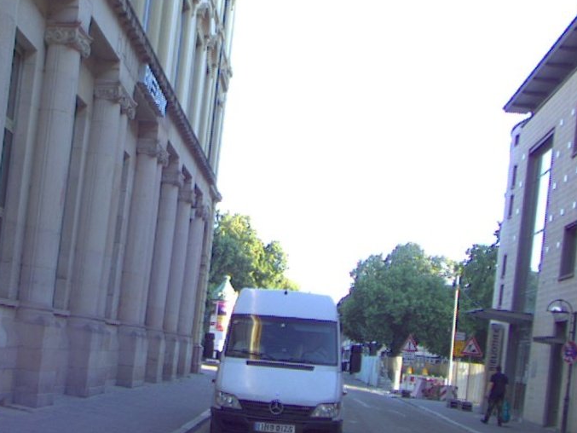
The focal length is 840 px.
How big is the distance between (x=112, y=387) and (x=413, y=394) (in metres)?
27.0

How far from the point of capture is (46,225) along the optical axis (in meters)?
13.0

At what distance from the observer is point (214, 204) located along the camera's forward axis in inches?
1372

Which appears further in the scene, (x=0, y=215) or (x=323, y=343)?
(x=323, y=343)

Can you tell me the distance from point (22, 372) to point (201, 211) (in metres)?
17.6

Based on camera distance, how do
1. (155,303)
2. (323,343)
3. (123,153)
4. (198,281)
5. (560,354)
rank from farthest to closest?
(198,281) > (560,354) > (155,303) > (123,153) > (323,343)

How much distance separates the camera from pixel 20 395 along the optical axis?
1245cm

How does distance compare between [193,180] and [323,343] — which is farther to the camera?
[193,180]

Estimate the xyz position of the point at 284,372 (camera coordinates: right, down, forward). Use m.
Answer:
(-0.08, 2.13, 12.11)

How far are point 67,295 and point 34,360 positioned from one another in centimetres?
321

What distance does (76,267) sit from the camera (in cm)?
1588

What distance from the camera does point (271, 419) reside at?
1171 centimetres

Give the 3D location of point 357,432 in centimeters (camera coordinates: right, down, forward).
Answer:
(138, 428, 1767)

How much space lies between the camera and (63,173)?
13.3m

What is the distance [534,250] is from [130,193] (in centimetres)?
1798

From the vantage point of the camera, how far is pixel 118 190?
671 inches

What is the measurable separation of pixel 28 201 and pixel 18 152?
763 mm

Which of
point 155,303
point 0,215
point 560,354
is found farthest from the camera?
point 560,354

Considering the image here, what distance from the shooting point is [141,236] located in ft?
67.4

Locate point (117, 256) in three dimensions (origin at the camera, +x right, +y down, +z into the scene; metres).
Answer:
(-4.07, 0.88, 19.83)

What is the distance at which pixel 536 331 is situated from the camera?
29.6 m

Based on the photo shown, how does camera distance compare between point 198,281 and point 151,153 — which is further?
point 198,281

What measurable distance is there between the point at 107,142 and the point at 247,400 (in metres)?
6.61
